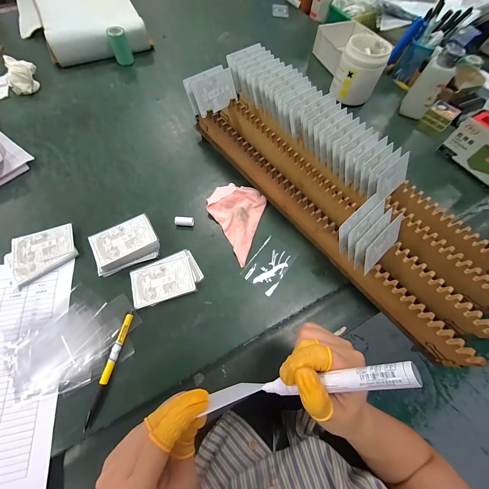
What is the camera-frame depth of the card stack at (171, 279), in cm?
34.4
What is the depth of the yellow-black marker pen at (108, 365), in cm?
29.2
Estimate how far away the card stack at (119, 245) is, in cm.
35.3
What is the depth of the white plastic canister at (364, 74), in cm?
52.5
